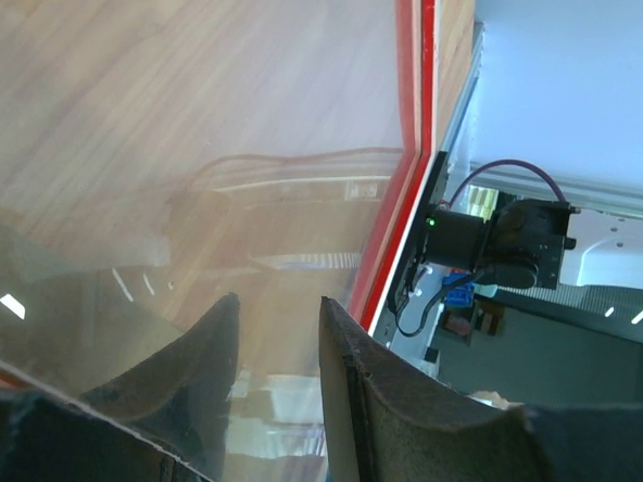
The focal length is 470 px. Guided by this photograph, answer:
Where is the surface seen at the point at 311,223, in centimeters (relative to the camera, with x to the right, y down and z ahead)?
(-0.6, -1.0, 26.1)

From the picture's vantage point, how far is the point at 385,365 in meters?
0.09

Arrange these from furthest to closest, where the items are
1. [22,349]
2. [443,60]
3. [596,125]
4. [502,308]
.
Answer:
[502,308], [596,125], [443,60], [22,349]

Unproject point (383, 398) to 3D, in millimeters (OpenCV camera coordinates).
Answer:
(9, 24, 72)

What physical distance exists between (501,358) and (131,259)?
4.82 m

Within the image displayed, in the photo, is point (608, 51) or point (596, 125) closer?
point (608, 51)

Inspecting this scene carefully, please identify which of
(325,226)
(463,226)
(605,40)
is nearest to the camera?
(325,226)

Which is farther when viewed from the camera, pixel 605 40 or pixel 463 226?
pixel 605 40

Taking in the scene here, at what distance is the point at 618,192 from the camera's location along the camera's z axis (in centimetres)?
81.5

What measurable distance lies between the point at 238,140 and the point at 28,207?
0.09 m

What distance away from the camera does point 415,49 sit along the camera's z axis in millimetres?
340

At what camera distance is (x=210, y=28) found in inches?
5.75

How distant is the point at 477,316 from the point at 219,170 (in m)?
4.91

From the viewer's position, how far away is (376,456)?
62mm

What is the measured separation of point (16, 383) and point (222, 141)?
0.327 ft

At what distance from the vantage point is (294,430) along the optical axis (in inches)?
12.37

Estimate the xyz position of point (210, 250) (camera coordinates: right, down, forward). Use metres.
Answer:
(-0.042, 0.004, 0.175)

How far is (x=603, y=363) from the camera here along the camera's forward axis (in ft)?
13.73

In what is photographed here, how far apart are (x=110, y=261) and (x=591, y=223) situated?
46.5cm

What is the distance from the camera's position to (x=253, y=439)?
0.835 feet

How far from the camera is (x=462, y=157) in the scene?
758 millimetres

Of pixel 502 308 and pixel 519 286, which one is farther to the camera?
pixel 502 308

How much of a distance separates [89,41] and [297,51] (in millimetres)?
108
